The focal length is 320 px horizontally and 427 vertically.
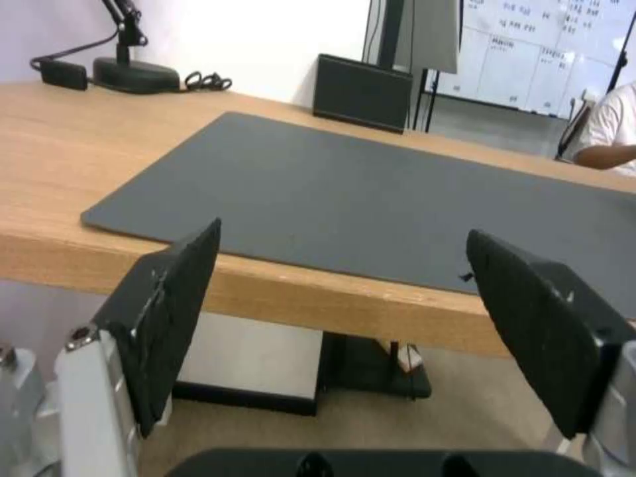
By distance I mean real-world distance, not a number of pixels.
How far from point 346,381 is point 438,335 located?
3.517 feet

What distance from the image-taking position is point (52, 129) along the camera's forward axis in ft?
1.108

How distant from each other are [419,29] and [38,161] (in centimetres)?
189.1

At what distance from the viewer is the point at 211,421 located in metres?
1.079

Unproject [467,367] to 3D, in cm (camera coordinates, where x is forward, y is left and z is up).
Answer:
(148.0, -68.4, -43.7)

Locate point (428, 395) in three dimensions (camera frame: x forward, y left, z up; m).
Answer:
(1.257, -0.431, -0.455)

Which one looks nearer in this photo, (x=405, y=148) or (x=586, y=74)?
(x=405, y=148)

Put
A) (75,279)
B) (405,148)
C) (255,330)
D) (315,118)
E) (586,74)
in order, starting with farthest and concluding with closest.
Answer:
(586,74) → (255,330) → (315,118) → (405,148) → (75,279)

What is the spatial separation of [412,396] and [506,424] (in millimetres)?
378

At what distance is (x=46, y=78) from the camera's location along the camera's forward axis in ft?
1.632

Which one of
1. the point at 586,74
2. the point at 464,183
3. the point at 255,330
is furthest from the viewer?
the point at 586,74

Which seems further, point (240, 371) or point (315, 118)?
point (240, 371)

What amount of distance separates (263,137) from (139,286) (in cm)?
39.0

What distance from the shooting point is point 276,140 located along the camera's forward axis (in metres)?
0.458

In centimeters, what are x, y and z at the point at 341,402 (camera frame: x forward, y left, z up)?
(121.7, -8.6, -45.8)

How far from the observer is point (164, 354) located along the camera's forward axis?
0.090 m

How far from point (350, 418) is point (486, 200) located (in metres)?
0.938

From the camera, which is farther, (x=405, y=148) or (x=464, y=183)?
(x=405, y=148)

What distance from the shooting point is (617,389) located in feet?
0.234

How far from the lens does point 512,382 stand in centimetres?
144.6

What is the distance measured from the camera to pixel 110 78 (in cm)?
58.0

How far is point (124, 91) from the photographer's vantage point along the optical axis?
1.927 feet

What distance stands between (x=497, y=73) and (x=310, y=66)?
8.461 ft
